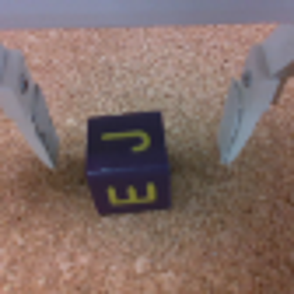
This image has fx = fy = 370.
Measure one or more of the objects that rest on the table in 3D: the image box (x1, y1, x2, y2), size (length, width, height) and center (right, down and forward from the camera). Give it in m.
- purple letter cube: [88, 112, 172, 214], [0.036, 0.034, 0.037], [-0.008, 0.009, 0.173] m

